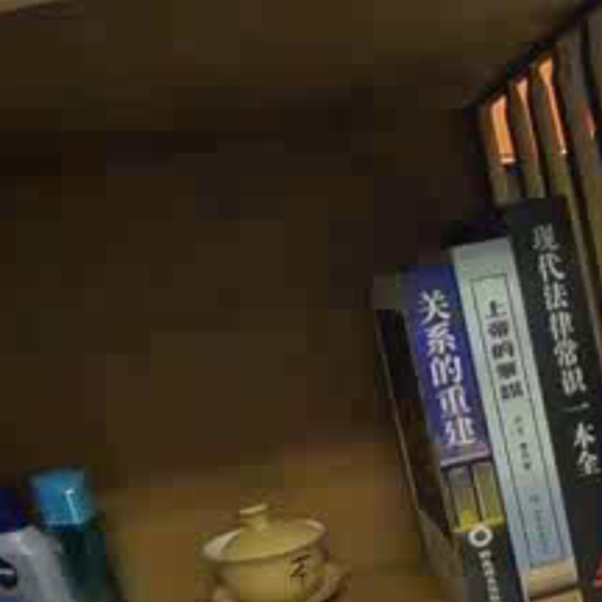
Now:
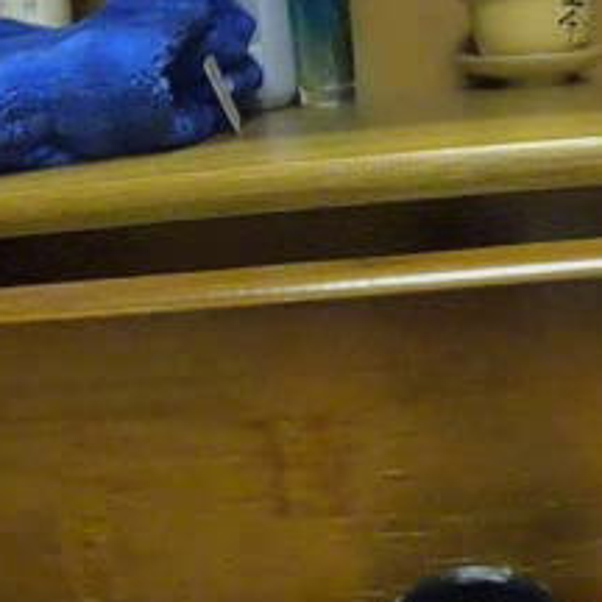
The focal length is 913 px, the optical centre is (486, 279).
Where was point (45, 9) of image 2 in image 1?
out of view
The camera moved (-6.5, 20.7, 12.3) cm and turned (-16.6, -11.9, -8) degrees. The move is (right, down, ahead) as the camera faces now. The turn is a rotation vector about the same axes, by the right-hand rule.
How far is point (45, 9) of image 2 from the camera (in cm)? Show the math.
In image 1: out of view, so can't triangulate
Depth by eye ≈ 48.4 cm
